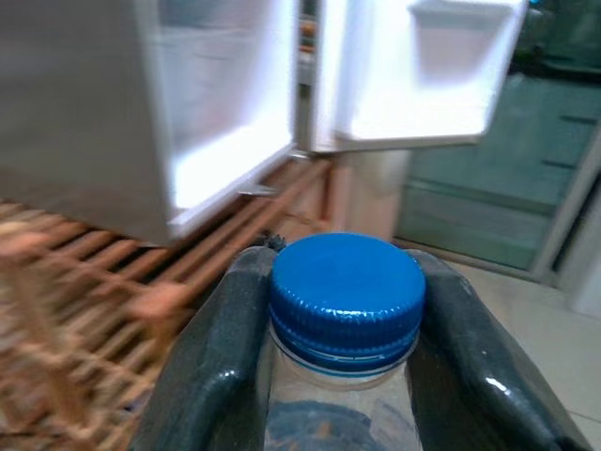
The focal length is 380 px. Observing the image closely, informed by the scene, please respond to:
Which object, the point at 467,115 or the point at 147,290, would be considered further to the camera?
the point at 467,115

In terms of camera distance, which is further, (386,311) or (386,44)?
(386,44)

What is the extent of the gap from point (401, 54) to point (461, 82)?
0.138m

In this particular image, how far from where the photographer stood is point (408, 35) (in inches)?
25.64

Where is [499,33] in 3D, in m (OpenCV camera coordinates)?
(0.342, -0.333, 0.667)

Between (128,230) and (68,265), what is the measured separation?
0.237 feet

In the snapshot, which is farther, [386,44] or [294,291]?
[386,44]

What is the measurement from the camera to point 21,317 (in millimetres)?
471

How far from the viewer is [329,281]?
0.229 ft

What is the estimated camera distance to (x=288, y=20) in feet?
2.006

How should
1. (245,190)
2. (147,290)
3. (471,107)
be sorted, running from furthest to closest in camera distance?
(471,107), (245,190), (147,290)

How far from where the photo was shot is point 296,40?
2.043 feet

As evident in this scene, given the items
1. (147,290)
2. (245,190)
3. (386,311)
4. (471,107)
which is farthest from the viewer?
(471,107)

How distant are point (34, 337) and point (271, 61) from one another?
542 millimetres

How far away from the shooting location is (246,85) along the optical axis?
0.692m

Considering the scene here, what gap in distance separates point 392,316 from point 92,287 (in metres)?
0.430

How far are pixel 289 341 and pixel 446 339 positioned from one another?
2.7cm

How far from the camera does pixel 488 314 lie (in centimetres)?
6.6

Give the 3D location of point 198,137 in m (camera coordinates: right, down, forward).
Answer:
(-0.184, -0.151, 0.673)

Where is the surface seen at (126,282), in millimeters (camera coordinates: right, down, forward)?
(-185, 61, 399)

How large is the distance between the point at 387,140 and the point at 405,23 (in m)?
0.193

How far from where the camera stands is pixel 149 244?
1.483 ft

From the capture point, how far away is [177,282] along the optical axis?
406 mm
